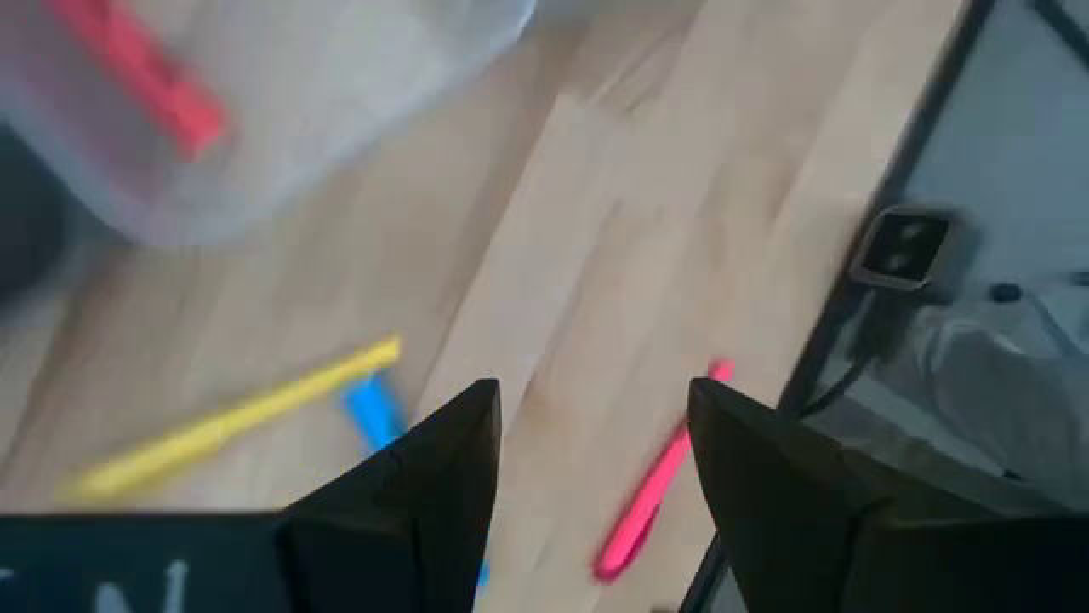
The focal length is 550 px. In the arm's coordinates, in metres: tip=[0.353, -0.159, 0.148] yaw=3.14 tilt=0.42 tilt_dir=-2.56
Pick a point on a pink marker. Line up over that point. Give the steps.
Pink marker: pixel (625, 542)
Spot straight below the gripper: (454, 316)
Gap right in the picture ≈ 0.091 m
Gap up in the picture ≈ -0.130 m
Picture right, in the arm's axes = (cos(yaw), sin(yaw)) = (cos(3.14), sin(3.14)) = (-1.000, 0.002)
Picture up, in the arm's axes = (-sin(yaw), cos(yaw)) = (-0.002, -1.000)
Move = gap right × picture right + gap up × picture up = 0.091 × (-1.000, 0.002) + (-0.130) × (-0.002, -1.000) = (-0.091, 0.130) m
New position = tip + move = (0.353, -0.159) + (-0.091, 0.130) = (0.262, -0.029) m
Distance to move = √((-0.091)² + 0.130²) = 0.159 m
Lined up to begin with (within 0.02 m)? 0.159 ≥ 0.02, so no
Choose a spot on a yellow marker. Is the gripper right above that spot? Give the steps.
Yellow marker: pixel (188, 445)
Spot straight below the gripper: (454, 316)
Gap right in the picture ≈ -0.111 m
Gap up in the picture ≈ -0.049 m
Picture right, in the arm's axes = (cos(yaw), sin(yaw)) = (cos(3.14), sin(3.14)) = (-1.000, 0.002)
Picture up, in the arm's axes = (-sin(yaw), cos(yaw)) = (-0.002, -1.000)
Move = gap right × picture right + gap up × picture up = -0.111 × (-1.000, 0.002) + (-0.049) × (-0.002, -1.000) = (0.111, 0.049) m
New position = tip + move = (0.353, -0.159) + (0.111, 0.049) = (0.464, -0.110) m
Distance to move = √(0.111² + 0.049²) = 0.121 m
Lined up (within 0.02 m)? 0.121 ≥ 0.02, so no
